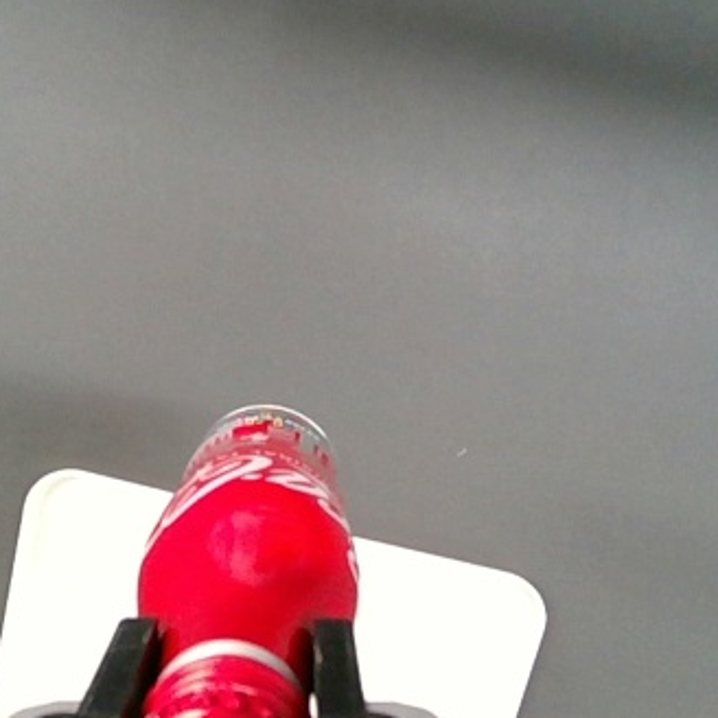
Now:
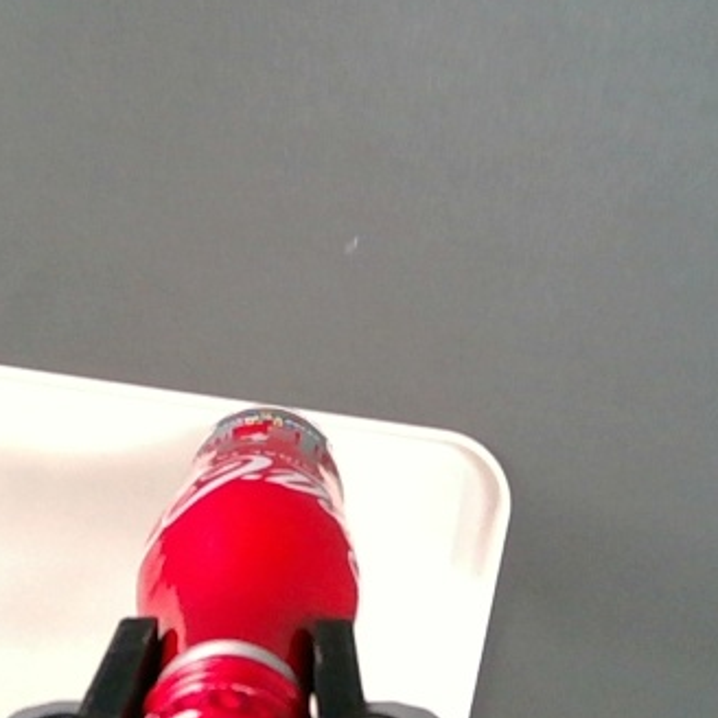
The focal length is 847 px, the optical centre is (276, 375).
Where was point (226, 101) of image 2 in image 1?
[393, 369]
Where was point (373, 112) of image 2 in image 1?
[484, 384]
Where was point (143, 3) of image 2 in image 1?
[348, 306]
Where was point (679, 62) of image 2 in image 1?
[679, 370]
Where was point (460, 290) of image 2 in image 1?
[527, 495]
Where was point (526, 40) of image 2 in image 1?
[585, 349]
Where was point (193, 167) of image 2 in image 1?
[368, 406]
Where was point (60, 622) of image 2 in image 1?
hidden
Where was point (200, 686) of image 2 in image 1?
moved
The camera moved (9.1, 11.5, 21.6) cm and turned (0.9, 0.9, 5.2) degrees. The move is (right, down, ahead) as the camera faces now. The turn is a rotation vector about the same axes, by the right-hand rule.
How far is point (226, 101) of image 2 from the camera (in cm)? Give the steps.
Match in image 1: (393, 369)
Lens distortion: small
Corrected for the turn = (393, 369) rotated by (-0.9, -0.9, -5.2) degrees = (379, 372)
Shift in y = 372 - 101 = 271 px
Pixels from centre = 372 - 375 = -3 px
Depth = (focal length * move down - pixels from centre * move ahead) / shift = (847 * 11.5 - (-3) * 21.6) / 271 = (9740.5 - (-64.8)) / 271 = 9805.3 / 271 = 36.2 cm
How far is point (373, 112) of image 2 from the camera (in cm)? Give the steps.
Match in image 1: (484, 384)
Lens distortion: small
Corrected for the turn = (484, 384) rotated by (-0.9, -0.9, -5.2) degrees = (471, 379)
Shift in y = 379 - 112 = 267 px
Pixels from centre = 379 - 375 = 4 px
Depth = (focal length * move down - pixels from centre * move ahead) / shift = (847 * 11.5 - 4 * 21.6) / 267 = (9740.5 - 86.4) / 267 = 9654.1 / 267 = 36.2 cm
